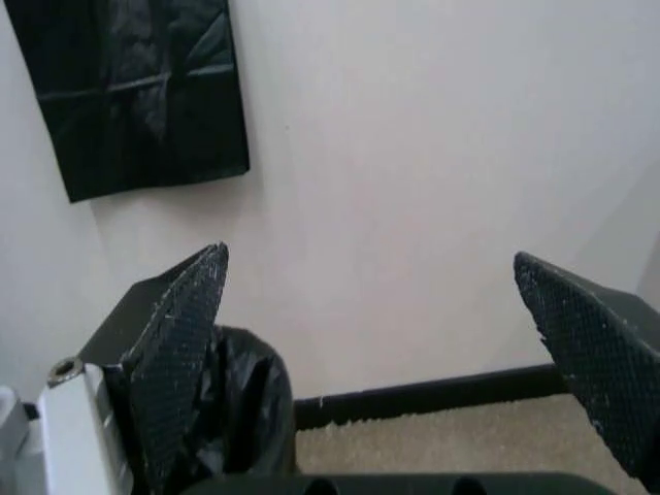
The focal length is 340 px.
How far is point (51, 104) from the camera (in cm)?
48.6
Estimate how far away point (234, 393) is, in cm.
38.8
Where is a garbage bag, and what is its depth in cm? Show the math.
Pixel: (136, 76)
Endpoints: (38, 101), (236, 70)
Size in pixels = √((236 - 38)² + (101 - 70)²) = 200 px
Actual size ≈ 29.3 cm
Depth = focal length · actual size / size in pixels = 340 · 29.3 / 200 = 49.8 cm
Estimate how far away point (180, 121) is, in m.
0.492
